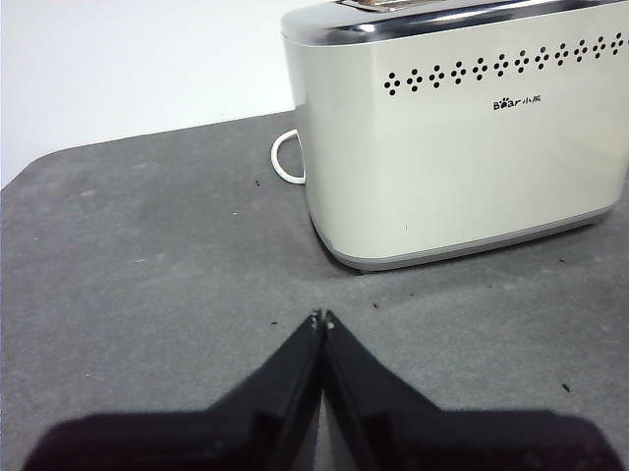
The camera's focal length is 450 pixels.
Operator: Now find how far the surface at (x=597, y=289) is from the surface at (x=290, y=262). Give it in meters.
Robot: roughly 0.226 m
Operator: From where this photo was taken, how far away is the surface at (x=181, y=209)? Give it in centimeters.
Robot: roughly 49.0 cm
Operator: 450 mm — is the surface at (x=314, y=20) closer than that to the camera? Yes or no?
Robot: yes
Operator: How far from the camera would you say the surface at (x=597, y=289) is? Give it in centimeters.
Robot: roughly 30.6 cm
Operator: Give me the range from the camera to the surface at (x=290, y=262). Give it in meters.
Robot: roughly 0.377 m
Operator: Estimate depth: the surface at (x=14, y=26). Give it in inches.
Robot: roughly 24.8 in
